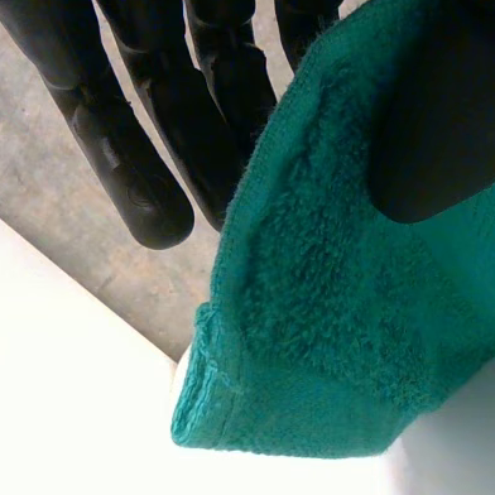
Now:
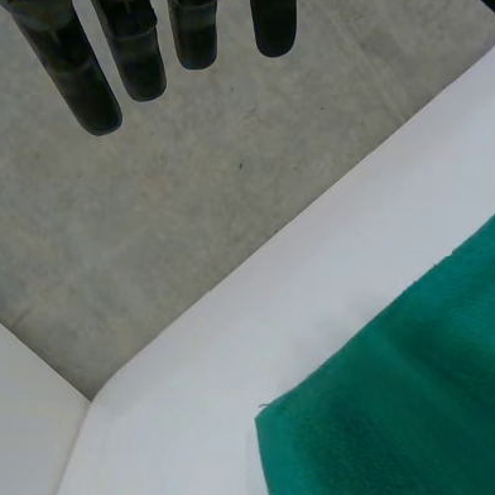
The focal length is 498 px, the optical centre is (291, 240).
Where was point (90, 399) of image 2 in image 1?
[176, 361]
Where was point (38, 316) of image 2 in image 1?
[121, 282]
